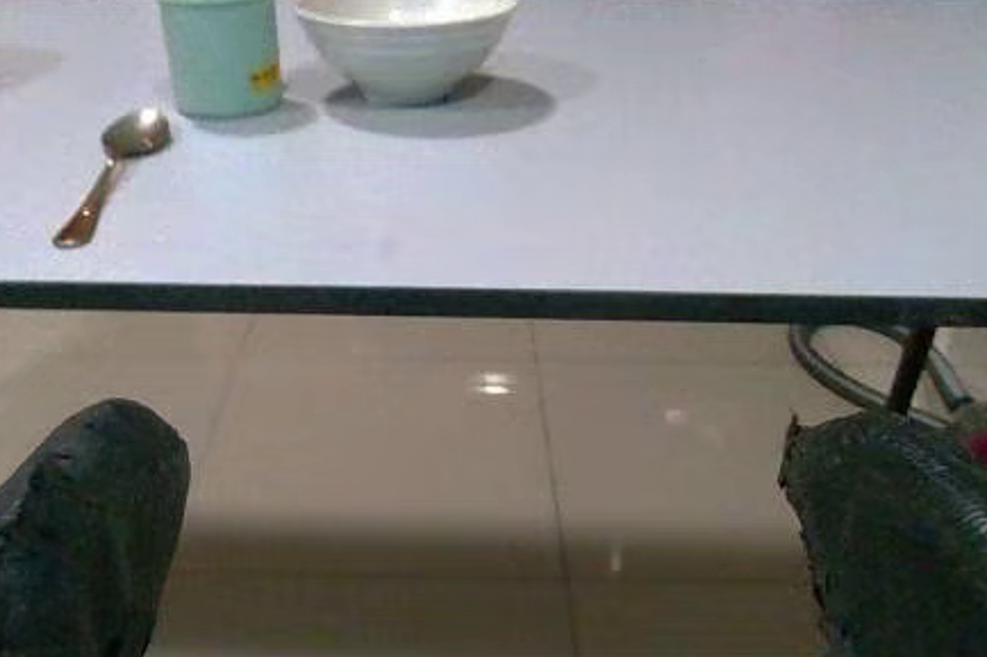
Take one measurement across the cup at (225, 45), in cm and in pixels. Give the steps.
Real span: about 7.0 cm
Opposite edges: (166, 50), (277, 42)
Span in the image = sqrt((277 - 166)^2 + (50 - 42)^2) = 111 px
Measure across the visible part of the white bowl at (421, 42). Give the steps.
Real span: about 11.4 cm
Opposite edges: (312, 42), (496, 42)
Span in the image = 496 - 312 = 184 px
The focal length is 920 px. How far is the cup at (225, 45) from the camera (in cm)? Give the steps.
Distance from the camera = focal length * real span / span in the image = 920 * 7.0 / 111 = 58.0 cm
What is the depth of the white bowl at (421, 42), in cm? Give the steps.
Distance from the camera = focal length * real span / span in the image = 920 * 11.4 / 184 = 57.0 cm
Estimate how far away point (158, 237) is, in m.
0.442
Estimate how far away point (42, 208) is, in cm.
47.2
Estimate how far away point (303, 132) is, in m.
0.556
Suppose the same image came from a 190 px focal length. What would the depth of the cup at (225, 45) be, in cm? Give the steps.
Distance from the camera = focal length * real span / span in the image = 190 * 7.0 / 111 = 12.0 cm
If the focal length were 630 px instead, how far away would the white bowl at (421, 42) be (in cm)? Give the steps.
Distance from the camera = focal length * real span / span in the image = 630 * 11.4 / 184 = 39.0 cm
